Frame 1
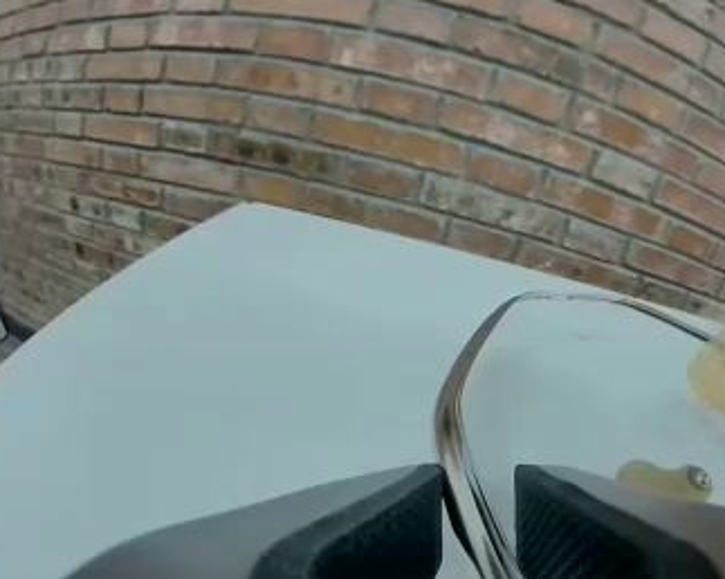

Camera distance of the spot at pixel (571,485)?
approximately 7.5 centimetres
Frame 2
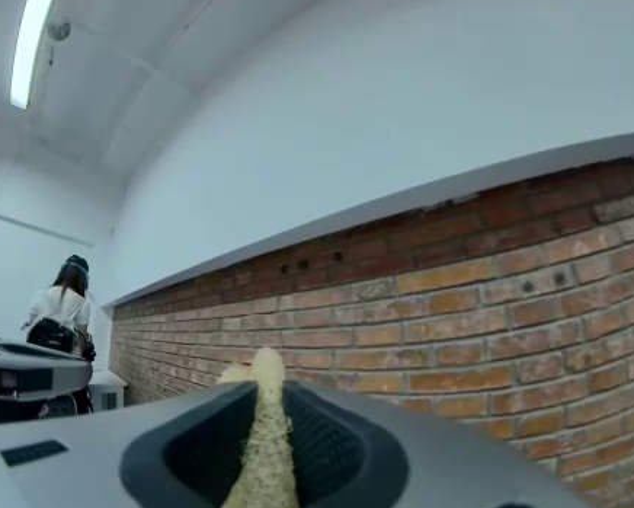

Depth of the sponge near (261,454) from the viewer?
approximately 8.0 centimetres
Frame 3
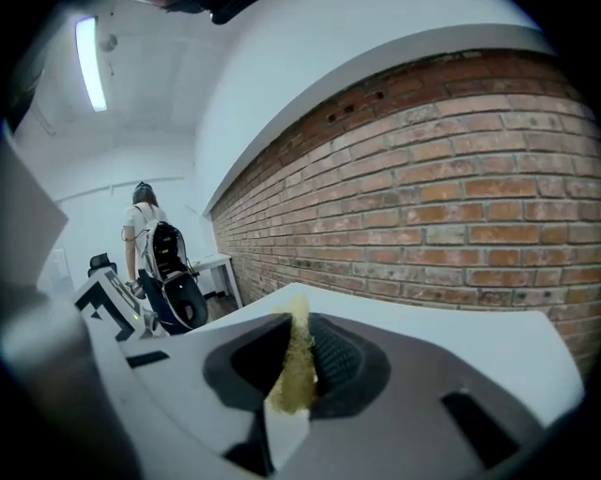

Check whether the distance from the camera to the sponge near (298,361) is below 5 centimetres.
nope
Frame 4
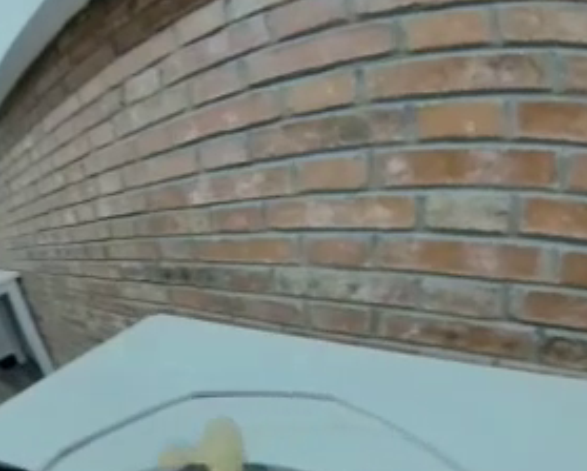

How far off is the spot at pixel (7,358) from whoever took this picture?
approximately 155.8 centimetres
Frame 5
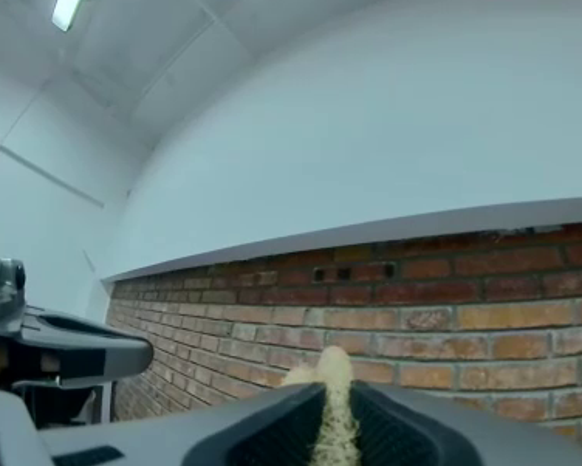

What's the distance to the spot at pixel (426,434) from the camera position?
approximately 4.6 centimetres
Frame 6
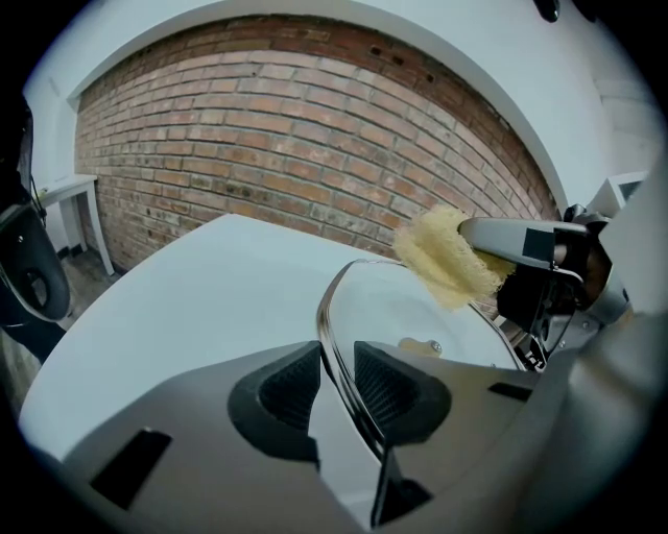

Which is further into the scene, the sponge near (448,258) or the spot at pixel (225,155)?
the spot at pixel (225,155)
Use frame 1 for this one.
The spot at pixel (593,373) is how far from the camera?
approximately 23.3 centimetres
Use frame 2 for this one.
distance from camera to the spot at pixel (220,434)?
approximately 6.4 centimetres
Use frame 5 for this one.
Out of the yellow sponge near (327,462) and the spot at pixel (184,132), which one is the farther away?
the spot at pixel (184,132)
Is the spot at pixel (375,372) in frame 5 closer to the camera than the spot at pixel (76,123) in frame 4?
yep
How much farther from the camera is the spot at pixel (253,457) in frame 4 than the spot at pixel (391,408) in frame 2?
15.4 centimetres
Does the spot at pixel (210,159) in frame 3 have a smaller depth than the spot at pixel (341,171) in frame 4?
nope
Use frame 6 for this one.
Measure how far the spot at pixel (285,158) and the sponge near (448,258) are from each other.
approximately 49.8 centimetres
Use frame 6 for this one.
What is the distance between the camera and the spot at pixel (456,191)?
approximately 46.0 centimetres
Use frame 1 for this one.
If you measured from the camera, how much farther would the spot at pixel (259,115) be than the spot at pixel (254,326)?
approximately 26.6 centimetres
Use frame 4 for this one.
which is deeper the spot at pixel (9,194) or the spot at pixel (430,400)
the spot at pixel (9,194)
